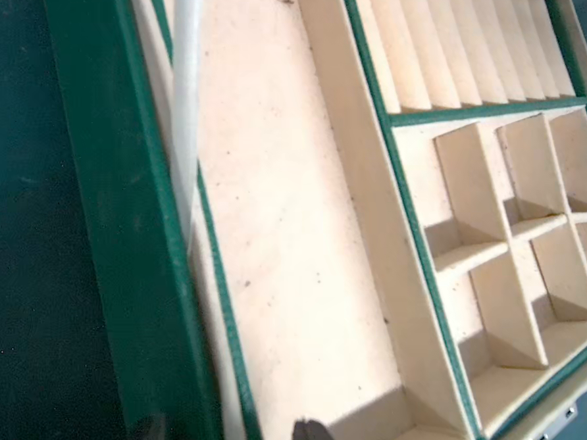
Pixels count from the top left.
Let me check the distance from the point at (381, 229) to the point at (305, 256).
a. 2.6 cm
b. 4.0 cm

a

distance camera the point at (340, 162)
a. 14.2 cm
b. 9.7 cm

a

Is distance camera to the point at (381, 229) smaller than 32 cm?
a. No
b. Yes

b

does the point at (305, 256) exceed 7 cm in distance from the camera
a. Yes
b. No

a

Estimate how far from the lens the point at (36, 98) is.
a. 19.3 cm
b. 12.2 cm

b

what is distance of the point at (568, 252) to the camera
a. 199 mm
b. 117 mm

a

